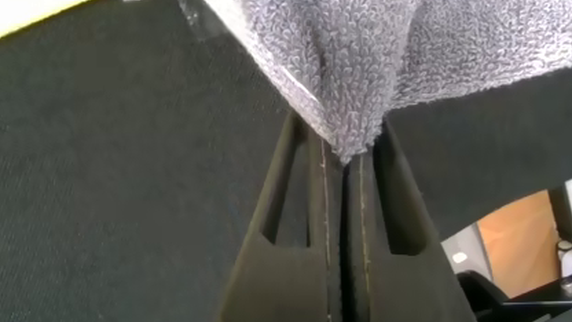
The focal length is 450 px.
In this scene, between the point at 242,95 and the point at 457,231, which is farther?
the point at 457,231

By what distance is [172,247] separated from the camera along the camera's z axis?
0.236 m

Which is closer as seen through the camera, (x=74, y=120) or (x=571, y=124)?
(x=74, y=120)

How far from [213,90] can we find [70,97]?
0.221ft

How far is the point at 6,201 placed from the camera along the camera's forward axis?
213 millimetres

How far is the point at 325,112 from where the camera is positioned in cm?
10.3

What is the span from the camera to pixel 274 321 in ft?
0.240

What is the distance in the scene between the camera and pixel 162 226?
232 millimetres

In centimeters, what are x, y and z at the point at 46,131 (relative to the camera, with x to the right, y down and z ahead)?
(-11.4, -1.4, 21.0)

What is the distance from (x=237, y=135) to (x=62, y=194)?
91 millimetres

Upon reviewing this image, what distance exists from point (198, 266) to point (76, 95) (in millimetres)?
107

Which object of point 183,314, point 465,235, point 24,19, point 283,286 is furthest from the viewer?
point 465,235

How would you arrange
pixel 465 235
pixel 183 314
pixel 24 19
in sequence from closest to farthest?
pixel 24 19 → pixel 183 314 → pixel 465 235

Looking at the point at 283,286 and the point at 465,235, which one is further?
the point at 465,235

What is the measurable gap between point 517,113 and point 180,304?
22.4 centimetres

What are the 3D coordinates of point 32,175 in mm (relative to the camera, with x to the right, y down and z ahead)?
(-122, 7, 213)

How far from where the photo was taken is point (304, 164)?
0.097 meters

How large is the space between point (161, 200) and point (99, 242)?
3.8 centimetres

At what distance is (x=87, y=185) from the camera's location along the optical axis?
220 millimetres

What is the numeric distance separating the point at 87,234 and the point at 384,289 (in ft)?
0.622

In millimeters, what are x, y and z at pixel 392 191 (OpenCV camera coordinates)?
(22, 6, 92)

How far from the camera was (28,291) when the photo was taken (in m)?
0.224

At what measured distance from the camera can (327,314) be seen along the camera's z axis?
0.246 ft
